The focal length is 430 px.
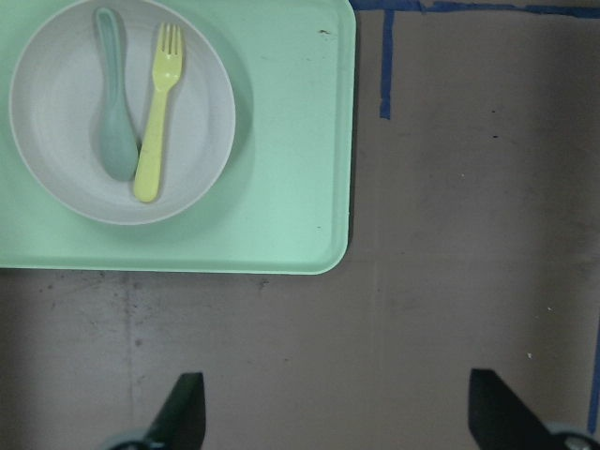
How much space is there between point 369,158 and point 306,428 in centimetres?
28.5

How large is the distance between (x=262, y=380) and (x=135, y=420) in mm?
137

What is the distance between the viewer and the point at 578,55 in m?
0.42

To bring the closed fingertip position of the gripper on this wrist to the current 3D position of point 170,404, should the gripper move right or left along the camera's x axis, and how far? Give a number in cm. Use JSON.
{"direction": "left", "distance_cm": 4.9}

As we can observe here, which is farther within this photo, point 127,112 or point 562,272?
point 562,272

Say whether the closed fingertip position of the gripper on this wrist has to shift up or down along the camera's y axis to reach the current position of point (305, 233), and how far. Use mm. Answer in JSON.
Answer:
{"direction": "up", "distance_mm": 48}

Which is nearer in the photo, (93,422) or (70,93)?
(70,93)

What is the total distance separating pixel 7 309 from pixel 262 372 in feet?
0.85

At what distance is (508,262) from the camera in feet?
1.43

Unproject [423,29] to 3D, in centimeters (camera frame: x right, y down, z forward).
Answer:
(11.1, -18.2, 40.8)

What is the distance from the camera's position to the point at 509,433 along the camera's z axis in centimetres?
11.7

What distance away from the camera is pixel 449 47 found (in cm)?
41.1

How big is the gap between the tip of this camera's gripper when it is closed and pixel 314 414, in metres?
0.32

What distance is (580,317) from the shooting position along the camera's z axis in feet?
1.47

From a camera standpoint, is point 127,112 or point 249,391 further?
point 249,391

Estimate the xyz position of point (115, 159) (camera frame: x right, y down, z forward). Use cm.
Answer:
(-17.8, -5.8, 40.5)

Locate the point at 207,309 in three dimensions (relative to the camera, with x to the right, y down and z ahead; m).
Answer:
(-0.098, 0.087, 0.432)

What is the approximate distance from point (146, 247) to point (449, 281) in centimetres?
30.2

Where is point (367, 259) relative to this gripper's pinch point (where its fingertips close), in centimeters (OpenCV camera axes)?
(5.0, -2.3, 27.2)

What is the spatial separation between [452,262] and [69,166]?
0.38 metres

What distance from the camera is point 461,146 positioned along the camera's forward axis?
422 millimetres

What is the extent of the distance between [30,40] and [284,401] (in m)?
0.41

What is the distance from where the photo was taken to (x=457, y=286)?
1.437 ft

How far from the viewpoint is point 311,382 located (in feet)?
1.46

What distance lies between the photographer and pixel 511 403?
0.12 meters
